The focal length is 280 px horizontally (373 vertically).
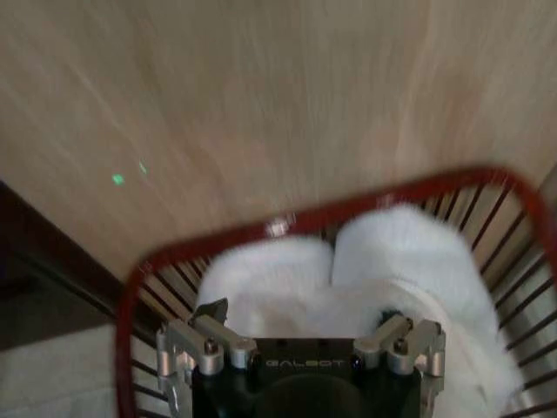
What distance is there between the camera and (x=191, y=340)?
13.7 cm

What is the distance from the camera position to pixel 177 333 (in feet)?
0.472

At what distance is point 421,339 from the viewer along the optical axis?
5.66 inches

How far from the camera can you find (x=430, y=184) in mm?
305
